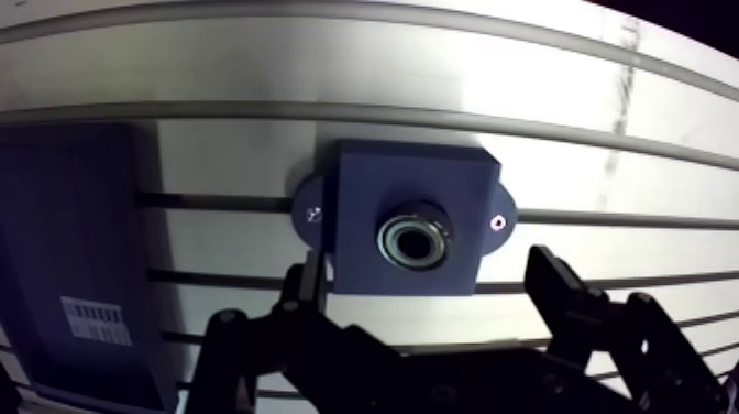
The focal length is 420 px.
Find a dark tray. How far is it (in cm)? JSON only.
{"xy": [66, 220], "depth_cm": 20.8}
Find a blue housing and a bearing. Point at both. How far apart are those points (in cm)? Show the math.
Blue housing: at (363, 187), depth ≈ 18.9 cm
Bearing: at (415, 239), depth ≈ 19.6 cm
Gap in the image plane ≈ 3.4 cm
Depth gap = 19.6 - 18.9 = 0.7 cm
Distance = √(gap in the image plane² + depth gap²) = √(3.4² + 0.7²) = 3.5 cm
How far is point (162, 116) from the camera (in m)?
0.20
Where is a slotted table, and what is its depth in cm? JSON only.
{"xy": [439, 67], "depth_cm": 18.9}
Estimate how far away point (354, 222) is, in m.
0.20
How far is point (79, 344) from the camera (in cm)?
24.9
